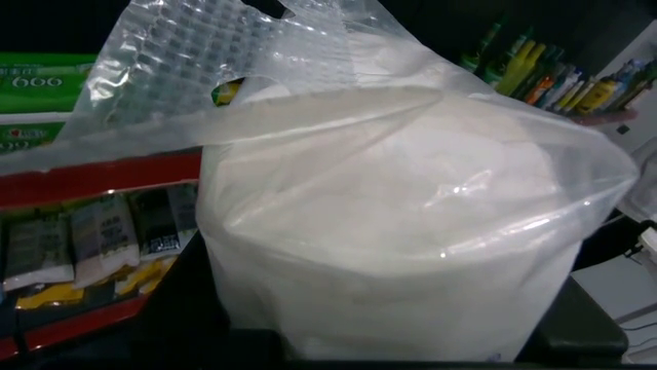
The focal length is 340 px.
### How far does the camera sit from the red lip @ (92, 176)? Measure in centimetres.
It's about 37.2 cm away.

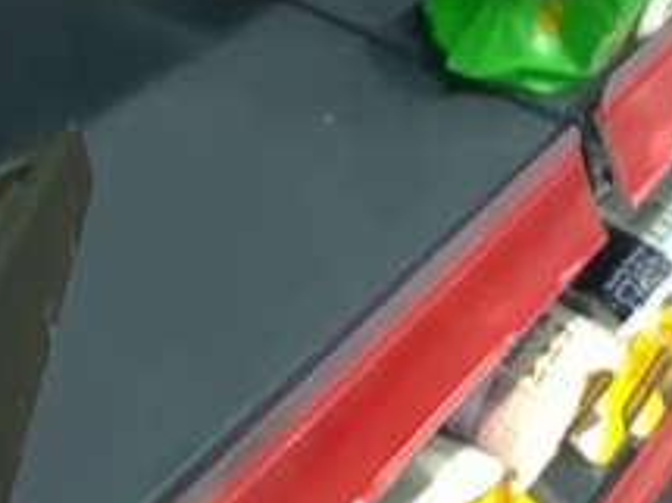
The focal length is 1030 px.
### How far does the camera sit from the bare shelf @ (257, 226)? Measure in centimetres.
It's about 33.3 cm away.

